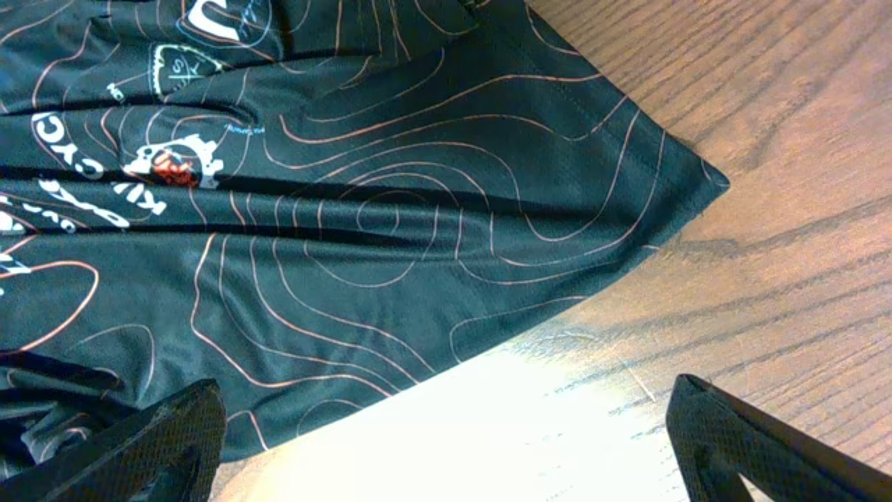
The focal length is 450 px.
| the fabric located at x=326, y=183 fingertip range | 16 centimeters |
